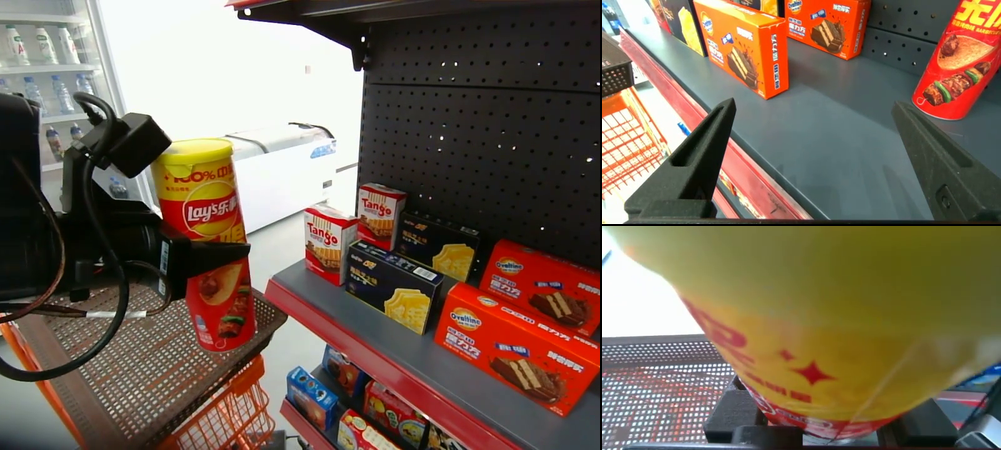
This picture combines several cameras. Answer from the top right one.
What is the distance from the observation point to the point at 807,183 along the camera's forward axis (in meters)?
0.196

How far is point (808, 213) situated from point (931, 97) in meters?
0.216

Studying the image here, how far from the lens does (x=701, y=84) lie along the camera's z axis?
0.313 meters

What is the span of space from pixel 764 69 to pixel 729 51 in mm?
79

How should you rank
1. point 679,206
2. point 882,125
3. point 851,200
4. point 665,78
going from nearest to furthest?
point 679,206 → point 851,200 → point 882,125 → point 665,78

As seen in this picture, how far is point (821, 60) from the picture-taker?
386mm

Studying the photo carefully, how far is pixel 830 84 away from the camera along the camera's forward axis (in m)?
0.327

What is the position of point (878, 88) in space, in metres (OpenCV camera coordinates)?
(0.125, -0.035, 0.325)

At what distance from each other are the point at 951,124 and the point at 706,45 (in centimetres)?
39.3

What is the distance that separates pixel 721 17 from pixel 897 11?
273mm

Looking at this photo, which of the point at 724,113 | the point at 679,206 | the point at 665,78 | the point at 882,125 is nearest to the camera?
the point at 679,206

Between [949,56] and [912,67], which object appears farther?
[912,67]

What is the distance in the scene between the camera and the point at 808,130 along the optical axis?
0.825 feet

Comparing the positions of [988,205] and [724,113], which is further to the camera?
[724,113]

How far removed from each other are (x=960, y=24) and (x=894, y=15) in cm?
14.6

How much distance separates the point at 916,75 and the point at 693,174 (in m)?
0.385

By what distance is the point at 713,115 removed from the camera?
0.103 m

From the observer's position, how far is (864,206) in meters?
0.185

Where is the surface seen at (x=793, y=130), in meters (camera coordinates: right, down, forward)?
(-0.008, 0.024, 0.250)

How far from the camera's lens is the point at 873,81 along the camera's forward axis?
0.340 m

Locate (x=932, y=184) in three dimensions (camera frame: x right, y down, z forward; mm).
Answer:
(56, 31, 86)

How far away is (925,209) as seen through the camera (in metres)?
0.186

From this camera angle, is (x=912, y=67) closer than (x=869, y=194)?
No
